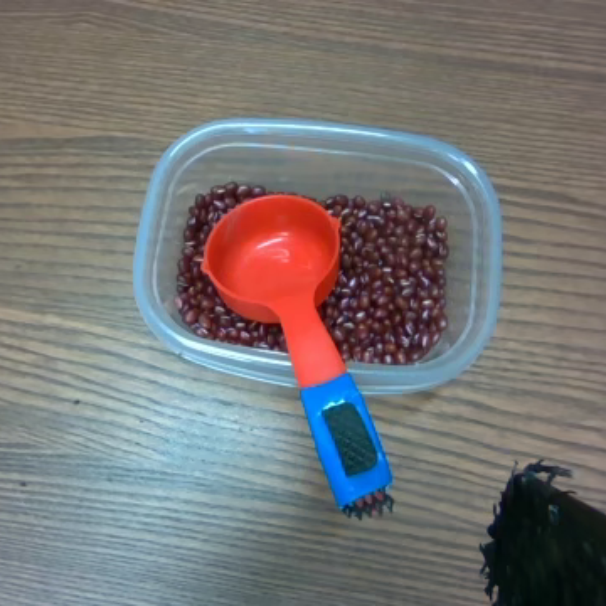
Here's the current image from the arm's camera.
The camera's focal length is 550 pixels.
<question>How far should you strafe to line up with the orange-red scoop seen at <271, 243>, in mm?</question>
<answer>About 17 mm to the right, I think.</answer>
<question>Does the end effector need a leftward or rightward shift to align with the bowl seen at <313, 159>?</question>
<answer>Should be right.</answer>
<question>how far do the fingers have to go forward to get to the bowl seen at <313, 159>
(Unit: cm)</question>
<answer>About 20.3 cm.</answer>
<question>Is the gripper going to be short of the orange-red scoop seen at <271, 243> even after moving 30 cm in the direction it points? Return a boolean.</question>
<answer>False</answer>
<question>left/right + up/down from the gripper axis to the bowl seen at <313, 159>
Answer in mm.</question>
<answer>Move 37 mm to the right and 23 mm up.</answer>
